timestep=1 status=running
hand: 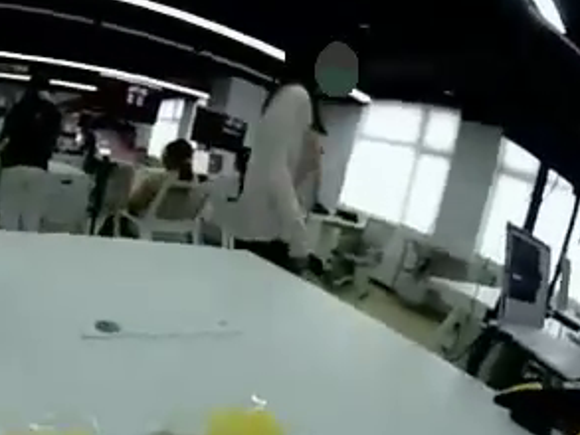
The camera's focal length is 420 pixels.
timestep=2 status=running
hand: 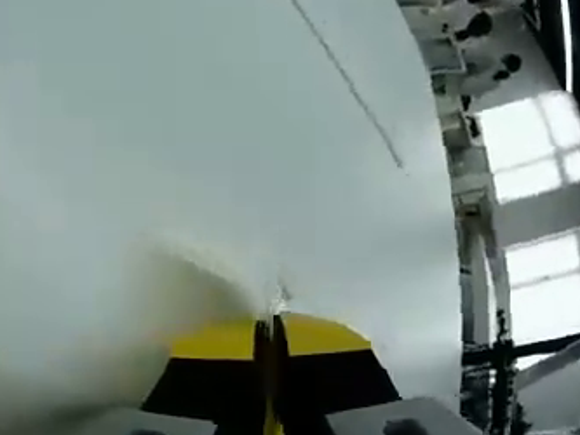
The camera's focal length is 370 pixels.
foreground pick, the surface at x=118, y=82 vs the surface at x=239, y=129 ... the surface at x=118, y=82
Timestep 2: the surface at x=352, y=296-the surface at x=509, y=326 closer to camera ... the surface at x=352, y=296
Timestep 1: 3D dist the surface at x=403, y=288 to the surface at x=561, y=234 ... 2.2 meters
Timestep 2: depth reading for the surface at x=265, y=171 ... 0.2 meters
